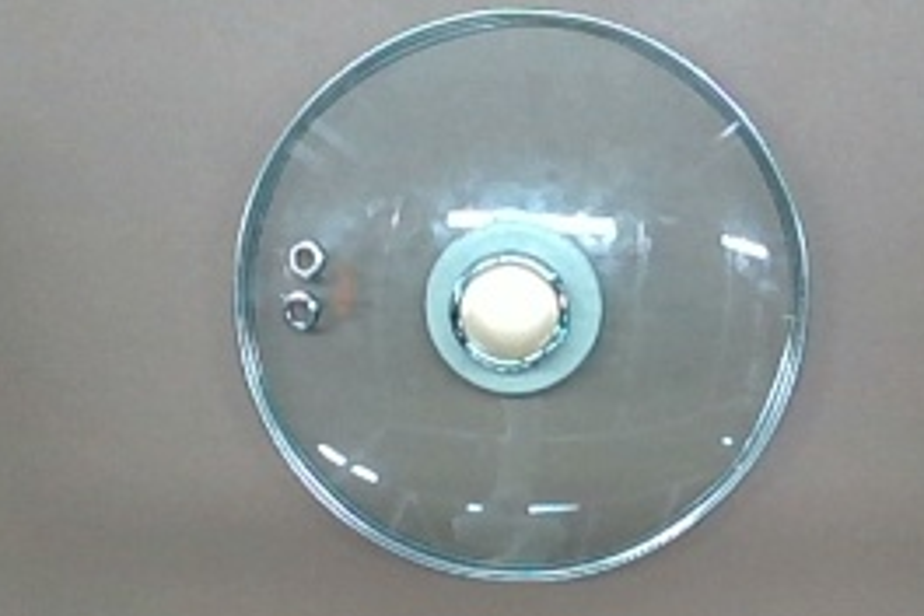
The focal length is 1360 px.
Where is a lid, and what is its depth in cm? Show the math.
Location: (519, 246)
Edges: (236, 295), (803, 295)
Apparent size = 803 − 236 = 567 px
True size ≈ 23.7 cm
Distance from the camera = focal length × true size ÷ apparent size = 1360 × 23.7 ÷ 567 = 56.8 cm
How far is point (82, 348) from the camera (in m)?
0.58
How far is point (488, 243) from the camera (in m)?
0.55
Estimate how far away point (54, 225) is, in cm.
57.2
